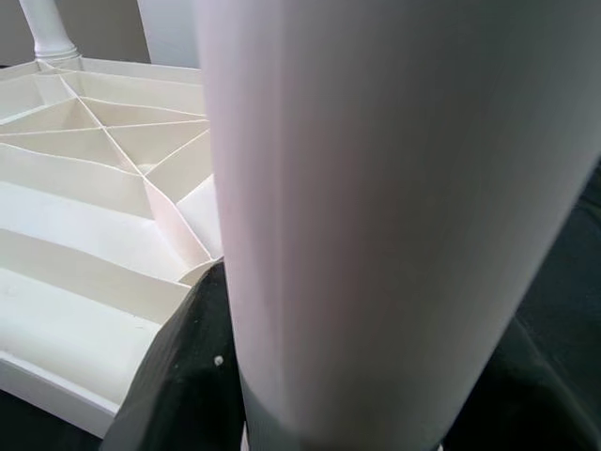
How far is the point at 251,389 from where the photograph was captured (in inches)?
2.43

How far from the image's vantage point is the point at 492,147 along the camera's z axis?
0.144ft

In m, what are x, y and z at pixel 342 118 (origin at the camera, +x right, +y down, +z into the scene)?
(0.005, -0.012, 0.044)

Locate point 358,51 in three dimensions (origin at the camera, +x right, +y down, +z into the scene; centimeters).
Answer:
(0.6, -1.8, 4.1)

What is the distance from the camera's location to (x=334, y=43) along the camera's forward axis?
0.134 feet

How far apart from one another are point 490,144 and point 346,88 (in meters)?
0.018

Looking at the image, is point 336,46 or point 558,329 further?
point 558,329

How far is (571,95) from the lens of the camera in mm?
42

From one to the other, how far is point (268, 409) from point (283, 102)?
0.155ft

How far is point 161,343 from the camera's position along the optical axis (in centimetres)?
6.2

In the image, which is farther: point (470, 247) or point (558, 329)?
point (558, 329)

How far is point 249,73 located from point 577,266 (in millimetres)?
264

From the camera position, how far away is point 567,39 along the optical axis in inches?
1.51

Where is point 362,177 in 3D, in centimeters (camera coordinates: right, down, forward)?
(0.8, -0.5, 4.6)

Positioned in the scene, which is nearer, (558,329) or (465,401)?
(465,401)

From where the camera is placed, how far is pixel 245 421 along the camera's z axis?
0.066 metres

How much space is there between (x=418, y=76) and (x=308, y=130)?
0.044ft

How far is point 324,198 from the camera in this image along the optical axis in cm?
4.9

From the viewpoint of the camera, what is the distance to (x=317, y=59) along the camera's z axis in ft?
0.139

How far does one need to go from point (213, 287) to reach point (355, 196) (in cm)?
3.6
